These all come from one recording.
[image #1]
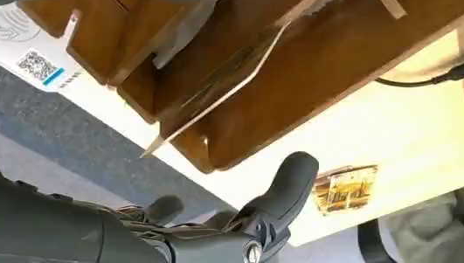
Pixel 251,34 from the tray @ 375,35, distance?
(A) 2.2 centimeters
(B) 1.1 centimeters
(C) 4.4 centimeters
(C) 4.4 centimeters

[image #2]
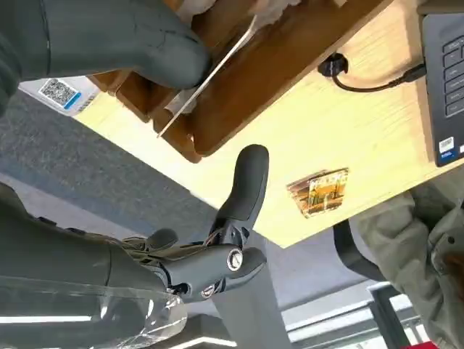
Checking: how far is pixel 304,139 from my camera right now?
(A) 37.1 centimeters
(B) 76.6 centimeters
(A) 37.1 centimeters

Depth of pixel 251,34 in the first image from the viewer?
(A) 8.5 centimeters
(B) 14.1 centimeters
(B) 14.1 centimeters

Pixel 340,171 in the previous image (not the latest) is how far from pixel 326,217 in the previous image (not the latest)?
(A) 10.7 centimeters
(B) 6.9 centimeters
(A) 10.7 centimeters

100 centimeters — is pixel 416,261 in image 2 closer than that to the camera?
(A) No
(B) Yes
(B) Yes

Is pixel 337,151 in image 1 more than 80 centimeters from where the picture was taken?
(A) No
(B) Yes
(A) No

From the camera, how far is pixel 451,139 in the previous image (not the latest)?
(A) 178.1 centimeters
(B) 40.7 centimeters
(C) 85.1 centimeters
(B) 40.7 centimeters

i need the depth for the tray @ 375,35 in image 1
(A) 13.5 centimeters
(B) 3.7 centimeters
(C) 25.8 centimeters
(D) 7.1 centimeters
(A) 13.5 centimeters

